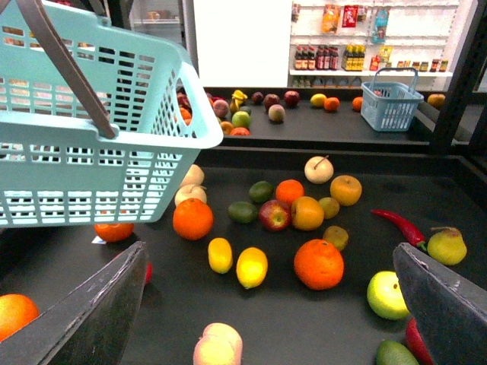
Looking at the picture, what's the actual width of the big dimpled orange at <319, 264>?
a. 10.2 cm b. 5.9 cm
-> a.
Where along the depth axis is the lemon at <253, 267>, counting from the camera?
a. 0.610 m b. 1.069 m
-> a.
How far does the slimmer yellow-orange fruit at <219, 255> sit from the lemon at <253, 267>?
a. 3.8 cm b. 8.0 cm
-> b.
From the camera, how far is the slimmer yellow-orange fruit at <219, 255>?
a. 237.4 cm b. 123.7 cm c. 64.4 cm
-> c.
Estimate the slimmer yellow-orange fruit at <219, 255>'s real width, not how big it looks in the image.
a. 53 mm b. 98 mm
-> a.
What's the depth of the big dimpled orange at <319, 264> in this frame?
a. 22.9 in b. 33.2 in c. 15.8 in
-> a.
